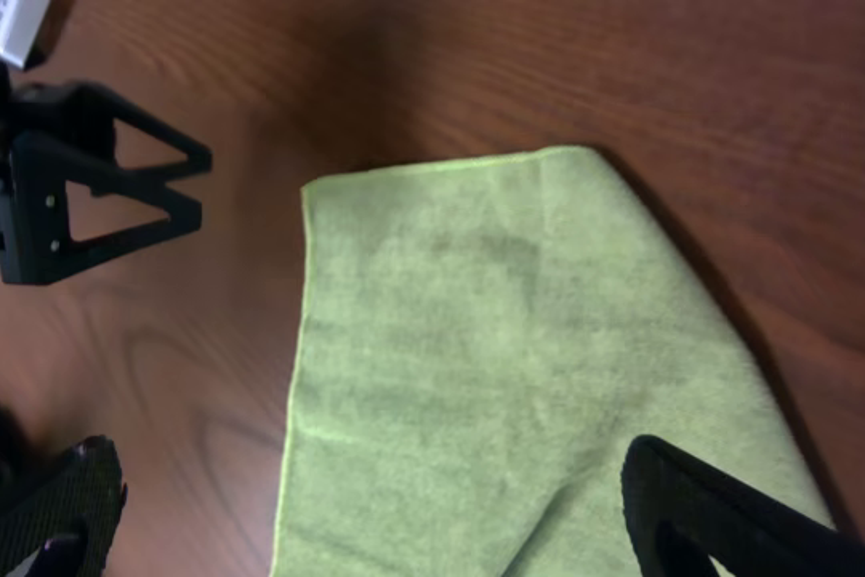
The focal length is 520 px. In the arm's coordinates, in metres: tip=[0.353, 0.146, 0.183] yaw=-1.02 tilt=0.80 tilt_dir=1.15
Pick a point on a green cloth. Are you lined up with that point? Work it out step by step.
Green cloth: pixel (519, 338)
Where the gripper would land if lowered vertically: (558, 425)
Offset right in the image ≈ -0.017 m
Offset up in the image ≈ 0.043 m
Image right, in the arm's axes = (cos(yaw), sin(yaw)) = (cos(-1.02), sin(-1.02)) = (0.523, -0.852)
Image up, in the arm's axes = (-sin(yaw), cos(yaw)) = (0.852, 0.523)
Move = offset right · image right + offset up · image up = -0.017 · (0.523, -0.852) + 0.043 · (0.852, 0.523) = (0.028, 0.037) m
Target = tip + move = (0.353, 0.146) + (0.028, 0.037) = (0.381, 0.183) m
Length of the move = √(0.028² + 0.037²) = 0.046 m
Lined up (within 0.02 m)? 0.046 ≥ 0.02, so no
